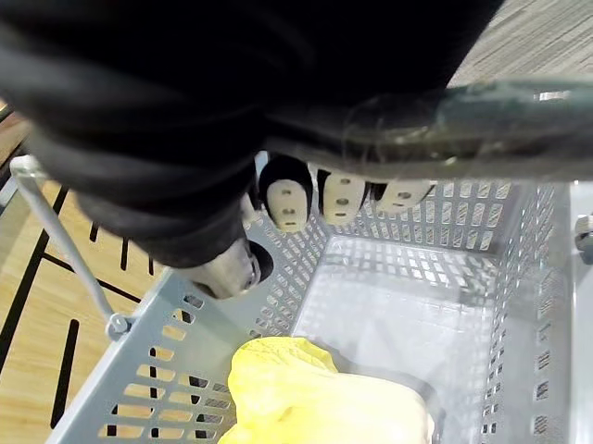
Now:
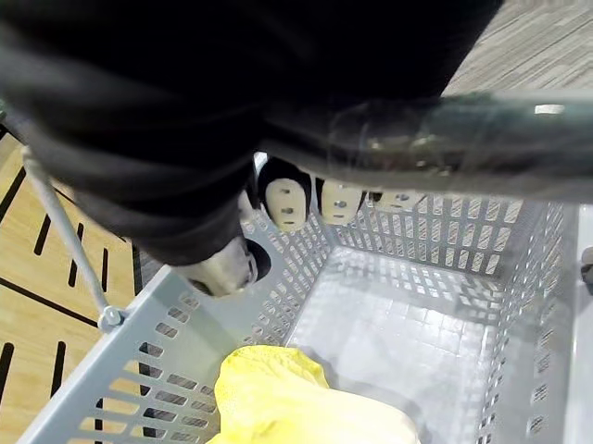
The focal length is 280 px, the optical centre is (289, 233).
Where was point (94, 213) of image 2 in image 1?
on the gripper
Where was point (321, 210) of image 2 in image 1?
on the gripper
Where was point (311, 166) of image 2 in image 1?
on the gripper
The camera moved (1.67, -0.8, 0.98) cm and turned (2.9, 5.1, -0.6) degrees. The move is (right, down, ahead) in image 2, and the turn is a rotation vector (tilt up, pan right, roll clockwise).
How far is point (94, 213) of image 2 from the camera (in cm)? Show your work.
In image 1: it moves with the camera, so can't triangulate
Depth by eye ≈ 6.4 cm
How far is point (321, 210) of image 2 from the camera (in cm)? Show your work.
In image 1: it moves with the camera, so can't triangulate
Depth by eye ≈ 10.7 cm
